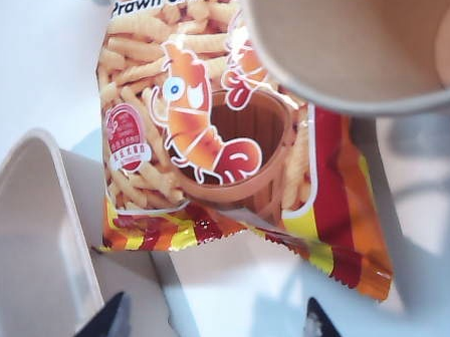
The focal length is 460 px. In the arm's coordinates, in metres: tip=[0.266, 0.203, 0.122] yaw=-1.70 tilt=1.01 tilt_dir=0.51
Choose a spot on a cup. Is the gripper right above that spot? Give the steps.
Cup: at (396, 2)
Spot straight below the gripper: (384, 279)
Offset right in the picture: about 0.015 m
Offset up in the picture: about 0.085 m
Picture right, in the arm's axes = (cos(yaw), sin(yaw)) = (cos(-1.70), sin(-1.70)) = (-0.129, -0.992)
Picture up, in the arm's axes = (-sin(yaw), cos(yaw)) = (0.992, -0.129)
Move = offset right * picture right + offset up * picture up = 0.015 * (-0.129, -0.992) + 0.085 * (0.992, -0.129) = (0.082, -0.026) m
New position = tip + move = (0.266, 0.203) + (0.082, -0.026) = (0.348, 0.177) m
Length of the move = sqrt(0.082^2 + (-0.026)^2) = 0.086 m
Lined up (within 0.02 m)? 0.086 >= 0.02, so no
